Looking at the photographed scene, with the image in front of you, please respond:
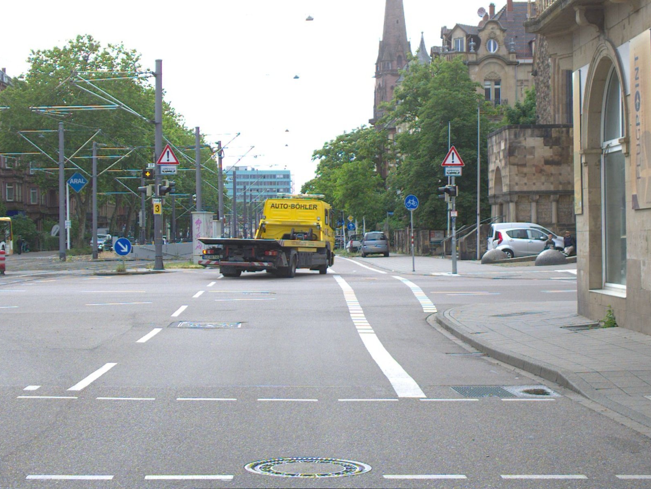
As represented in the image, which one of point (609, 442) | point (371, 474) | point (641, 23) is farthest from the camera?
point (641, 23)

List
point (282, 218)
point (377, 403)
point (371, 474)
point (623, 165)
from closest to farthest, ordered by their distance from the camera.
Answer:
point (371, 474) → point (377, 403) → point (623, 165) → point (282, 218)

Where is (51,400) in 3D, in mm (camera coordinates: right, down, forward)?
(-2387, 1346, 12088)

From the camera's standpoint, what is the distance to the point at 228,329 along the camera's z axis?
21.8 metres

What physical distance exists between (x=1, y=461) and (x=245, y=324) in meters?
13.9

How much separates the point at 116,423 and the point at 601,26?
11.8m

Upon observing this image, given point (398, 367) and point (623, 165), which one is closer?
point (398, 367)

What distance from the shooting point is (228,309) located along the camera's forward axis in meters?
26.5

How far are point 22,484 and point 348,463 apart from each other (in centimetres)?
205

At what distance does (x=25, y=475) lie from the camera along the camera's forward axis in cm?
835

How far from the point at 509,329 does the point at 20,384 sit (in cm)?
937

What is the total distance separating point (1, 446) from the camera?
30.9 ft

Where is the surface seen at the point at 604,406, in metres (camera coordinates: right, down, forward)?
(2.38, 1.38, 11.98)

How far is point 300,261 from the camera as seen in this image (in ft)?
145

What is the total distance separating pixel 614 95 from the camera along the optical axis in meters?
20.8

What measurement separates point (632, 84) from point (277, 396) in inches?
334

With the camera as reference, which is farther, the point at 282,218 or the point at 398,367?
the point at 282,218

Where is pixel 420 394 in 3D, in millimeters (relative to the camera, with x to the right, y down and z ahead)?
(876, 1380, 12941)

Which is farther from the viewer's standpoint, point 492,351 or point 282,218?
point 282,218

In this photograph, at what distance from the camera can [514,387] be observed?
1354 cm

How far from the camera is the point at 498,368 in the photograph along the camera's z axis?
15.8 metres

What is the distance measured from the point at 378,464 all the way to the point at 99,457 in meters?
1.80

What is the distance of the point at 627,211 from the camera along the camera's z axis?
2107 cm
